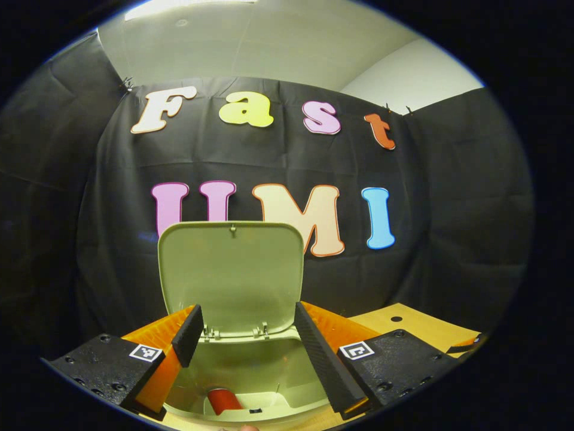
Prompt: Give me the range from the camera to the spot at pixel column 313, row 184. Give it in centimetres.
Response: 69.0 cm

Prompt: From where the camera stands, is the spot at pixel column 265, row 206 or the spot at pixel column 334, row 140 closer?
Response: the spot at pixel column 265, row 206

Prompt: Which one's further back, the spot at pixel column 328, row 160 or the spot at pixel column 231, row 306?
Response: the spot at pixel column 328, row 160

Prompt: please estimate depth for the spot at pixel column 333, row 259
Give it in centimetres.
Response: 67.9 cm

Prompt: How much is the distance from the spot at pixel column 231, row 306 to the spot at pixel column 306, row 215? Give it in centimetres.
Response: 49.5 cm

Prompt: How far is the spot at pixel column 306, row 215 from me, looking through this camera? Give it in centimetres.
Response: 66.1 cm

Prompt: How far is the spot at pixel column 265, row 206 from the spot at pixel column 313, row 184? Give it in centimetres.
Response: 20.6 cm

